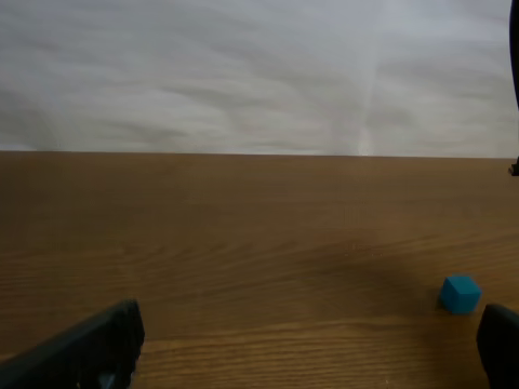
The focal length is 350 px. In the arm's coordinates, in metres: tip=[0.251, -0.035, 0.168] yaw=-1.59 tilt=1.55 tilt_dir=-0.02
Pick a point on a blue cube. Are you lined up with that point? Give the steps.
Blue cube: pixel (460, 292)
Going straight down, the gripper lands: below the image
Offset right in the image ≈ 0.153 m
Offset up in the image ≈ 0.198 m
Image right, in the arm's axes = (cos(yaw), sin(yaw)) = (cos(-1.59), sin(-1.59)) = (-0.019, -1.000)
Image up, in the arm's axes = (-sin(yaw), cos(yaw)) = (1.000, -0.019)
Move = offset right × image right + offset up × image up = 0.153 × (-0.019, -1.000) + 0.198 × (1.000, -0.019) = (0.195, -0.157) m
Target = tip + move = (0.251, -0.035) + (0.195, -0.157) = (0.446, -0.192) m
Length of the move = √(0.195² + (-0.157)²) = 0.250 m
Lined up (within 0.02 m)? 0.250 ≥ 0.02, so no
